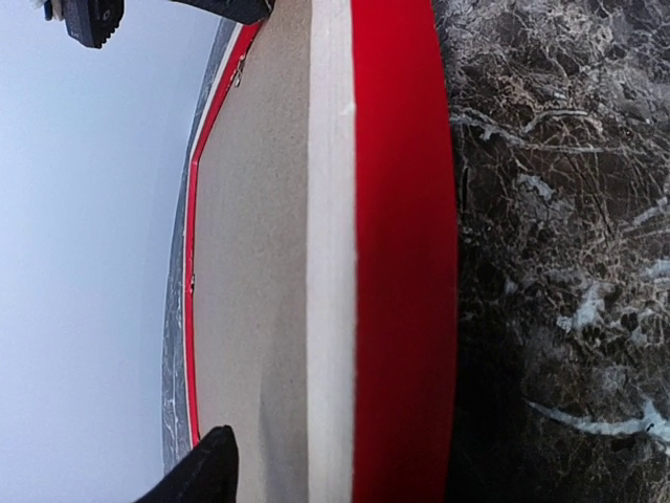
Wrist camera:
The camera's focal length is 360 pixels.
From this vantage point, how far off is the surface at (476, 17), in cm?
About 13.1 cm.
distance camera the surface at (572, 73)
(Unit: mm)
98 mm, roughly.
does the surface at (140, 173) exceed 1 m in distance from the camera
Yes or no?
no
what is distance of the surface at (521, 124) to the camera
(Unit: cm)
Somewhere near 11.6 cm.
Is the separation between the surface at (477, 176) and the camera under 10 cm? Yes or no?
no
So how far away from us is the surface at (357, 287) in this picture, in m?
About 0.060 m.
